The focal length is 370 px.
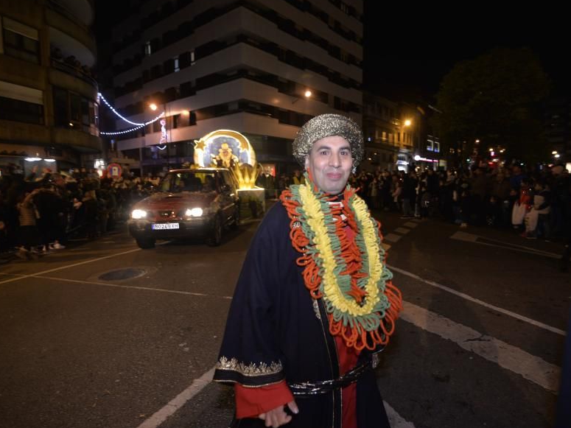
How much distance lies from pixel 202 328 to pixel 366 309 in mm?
3171

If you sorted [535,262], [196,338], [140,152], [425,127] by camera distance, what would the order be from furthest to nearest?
[425,127] → [140,152] → [535,262] → [196,338]

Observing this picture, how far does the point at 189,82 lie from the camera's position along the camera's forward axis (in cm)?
3905

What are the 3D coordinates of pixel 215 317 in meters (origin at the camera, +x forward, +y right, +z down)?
(4.94, -0.91, 1.37)

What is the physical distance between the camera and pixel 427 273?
22.2 ft

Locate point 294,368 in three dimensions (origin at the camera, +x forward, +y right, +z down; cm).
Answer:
(178, 5, 74)

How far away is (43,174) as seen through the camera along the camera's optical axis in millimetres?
11538

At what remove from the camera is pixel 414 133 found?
204 ft

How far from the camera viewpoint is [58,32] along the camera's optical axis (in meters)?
23.3

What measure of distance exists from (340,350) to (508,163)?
2625 cm

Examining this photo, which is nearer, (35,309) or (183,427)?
(183,427)

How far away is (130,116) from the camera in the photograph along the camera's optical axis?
162ft

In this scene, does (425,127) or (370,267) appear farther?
(425,127)

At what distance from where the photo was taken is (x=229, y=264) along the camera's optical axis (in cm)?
779

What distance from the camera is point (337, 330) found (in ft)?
5.91

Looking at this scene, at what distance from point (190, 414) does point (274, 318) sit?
5.67 ft

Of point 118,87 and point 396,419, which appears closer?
point 396,419

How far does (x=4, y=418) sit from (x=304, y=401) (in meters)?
2.73

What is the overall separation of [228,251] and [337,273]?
7.30 meters

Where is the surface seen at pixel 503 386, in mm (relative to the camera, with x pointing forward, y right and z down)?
(3142, 1937, 1530)

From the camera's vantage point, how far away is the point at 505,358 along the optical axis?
3.62 metres

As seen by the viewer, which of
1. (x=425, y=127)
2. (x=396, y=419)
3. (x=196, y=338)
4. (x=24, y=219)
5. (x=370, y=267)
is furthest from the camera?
(x=425, y=127)

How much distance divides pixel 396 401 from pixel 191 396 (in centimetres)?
173
